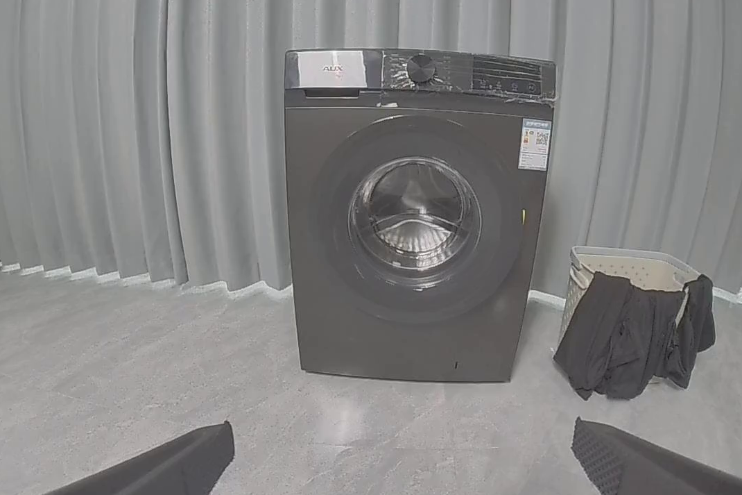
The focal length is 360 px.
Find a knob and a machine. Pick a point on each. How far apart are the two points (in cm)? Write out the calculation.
Knob: pixel (421, 71), depth: about 70.0 cm
Machine: pixel (417, 156), depth: about 77.1 cm
Difference across the image: about 16.7 cm
Depth difference = 77.1 - 70.0 = 7.1 cm
Straight-line distance = sqrt(difference across the image^2 + depth difference^2) = sqrt(16.7^2 + 7.1^2) = 18.1 cm
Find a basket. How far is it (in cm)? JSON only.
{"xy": [652, 271], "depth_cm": 105.4}
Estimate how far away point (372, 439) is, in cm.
78.9
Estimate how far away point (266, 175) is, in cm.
131.7
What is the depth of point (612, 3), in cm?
107.2
